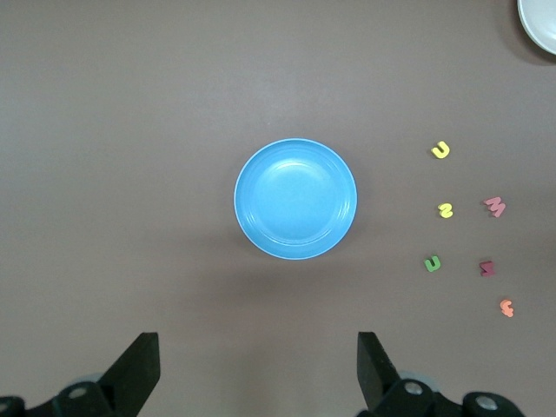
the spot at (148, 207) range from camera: 568 millimetres
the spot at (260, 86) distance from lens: 539 millimetres
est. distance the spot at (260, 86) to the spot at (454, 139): 333 millimetres
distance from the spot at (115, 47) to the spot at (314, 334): 585 millimetres
